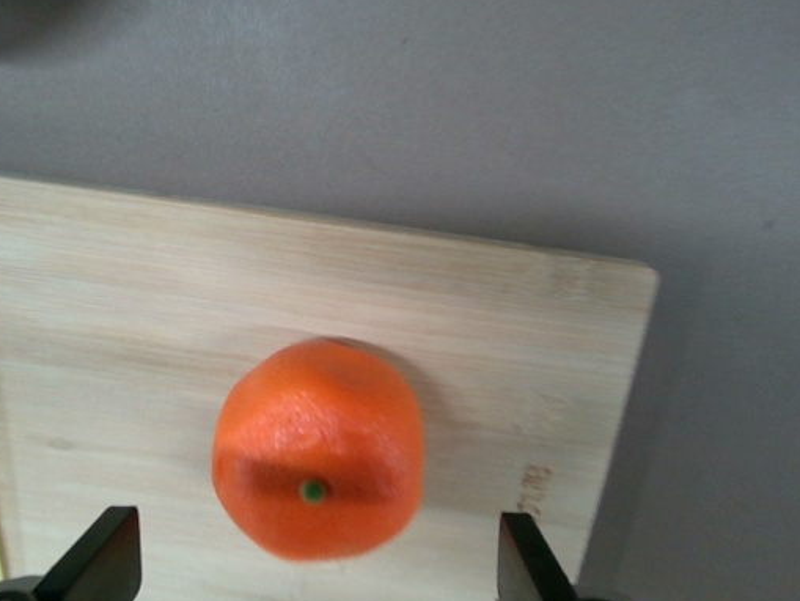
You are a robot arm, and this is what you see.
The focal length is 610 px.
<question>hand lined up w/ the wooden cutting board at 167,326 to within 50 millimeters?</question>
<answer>no</answer>
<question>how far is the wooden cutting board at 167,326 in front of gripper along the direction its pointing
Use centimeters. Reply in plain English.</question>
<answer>Ignoring sideways offset, the wooden cutting board at 167,326 is ahead of the fingertips along the gripper's axis by 7.7 centimeters.</answer>
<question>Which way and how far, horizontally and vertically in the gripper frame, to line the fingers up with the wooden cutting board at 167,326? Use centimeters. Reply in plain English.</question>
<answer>The sideways and vertical offset from the gripper's axis to the wooden cutting board at 167,326 is 6.4 centimeters left and 5.1 centimeters up.</answer>
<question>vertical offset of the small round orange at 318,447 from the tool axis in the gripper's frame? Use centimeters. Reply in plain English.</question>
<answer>For the arm to point straight at the small round orange at 318,447, its up/down shift in the gripper's frame is 2.0 centimeters up.</answer>
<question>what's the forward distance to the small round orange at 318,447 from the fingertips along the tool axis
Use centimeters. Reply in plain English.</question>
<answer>The remaining forward travel before the fingers are even with the small round orange at 318,447 is 2.3 centimeters.</answer>
